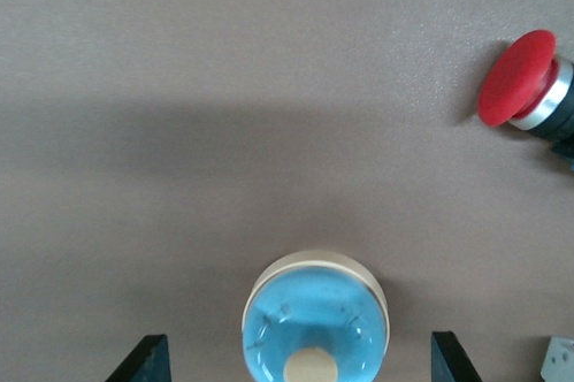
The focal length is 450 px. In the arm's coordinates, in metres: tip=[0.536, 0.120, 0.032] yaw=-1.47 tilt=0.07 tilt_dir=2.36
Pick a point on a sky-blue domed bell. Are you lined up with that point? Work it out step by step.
Sky-blue domed bell: at (316, 344)
Going straight down, the gripper lands at: (300, 338)
Error right in the image ≈ 0.006 m
Error up in the image ≈ -0.003 m
Image right, in the arm's axes = (cos(yaw), sin(yaw)) = (cos(-1.47), sin(-1.47)) = (0.101, -0.995)
Image up, in the arm's axes = (-sin(yaw), cos(yaw)) = (0.995, 0.101)
Move = error right × image right + error up × image up = 0.006 × (0.101, -0.995) + (-0.003) × (0.995, 0.101) = (-0.002, -0.006) m
New position = tip + move = (0.536, 0.120) + (-0.002, -0.006) = (0.534, 0.114) m
Distance to move = √((-0.002)² + (-0.006)²) = 0.006 m
Lined up (within 0.02 m)? 0.006 < 0.02, so yes
